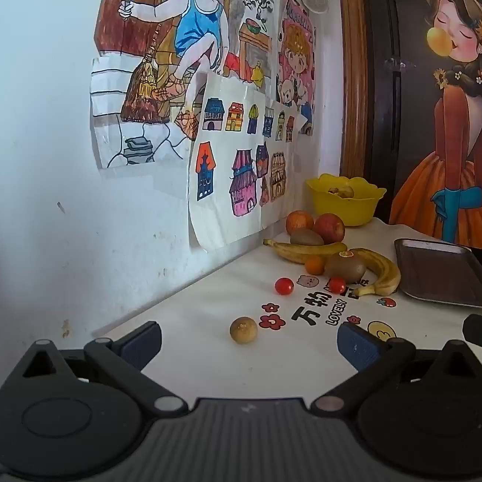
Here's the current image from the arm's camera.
Q1. Looking at the brown longan near 244,329, would the yellow bowl near 343,207 have to come closer to the camera or go farther from it to end up there?
A1. closer

Q2. Is the brown longan near 244,329 too wide for gripper fingers that max out at 1 cm? Return a boolean.
A2. True

Q3. which way does the brown longan near 244,329 need to move to get to the metal tray near 444,274? left or right?
A3. right

Q4. Determine whether the yellow bowl near 343,207 must move left or right to become horizontally centred in the image.
A4. left

Q5. vertically in the picture, does the yellow bowl near 343,207 go down or up to reach the brown longan near 244,329?
A5. down

Q6. If someone dragged the yellow bowl near 343,207 to the metal tray near 444,274, would that drag bring the object closer to the camera or farther from it?
A6. closer

